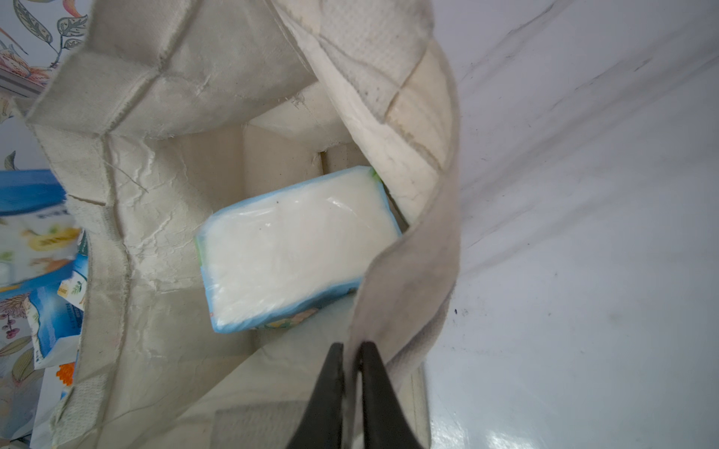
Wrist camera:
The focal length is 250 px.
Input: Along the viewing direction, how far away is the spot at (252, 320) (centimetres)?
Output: 14.5 cm
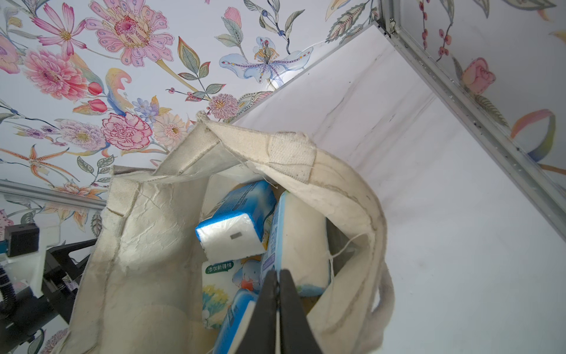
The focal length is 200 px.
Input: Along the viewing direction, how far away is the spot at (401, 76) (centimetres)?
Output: 37.8 cm
